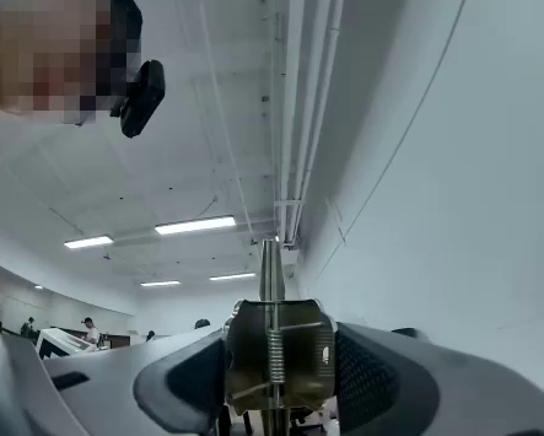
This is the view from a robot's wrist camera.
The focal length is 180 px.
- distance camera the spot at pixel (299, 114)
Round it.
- 150 centimetres.
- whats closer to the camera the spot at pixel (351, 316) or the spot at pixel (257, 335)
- The spot at pixel (257, 335).
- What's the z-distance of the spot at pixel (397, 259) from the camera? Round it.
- 113 centimetres.
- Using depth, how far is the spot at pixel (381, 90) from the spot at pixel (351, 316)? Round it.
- 203 centimetres.
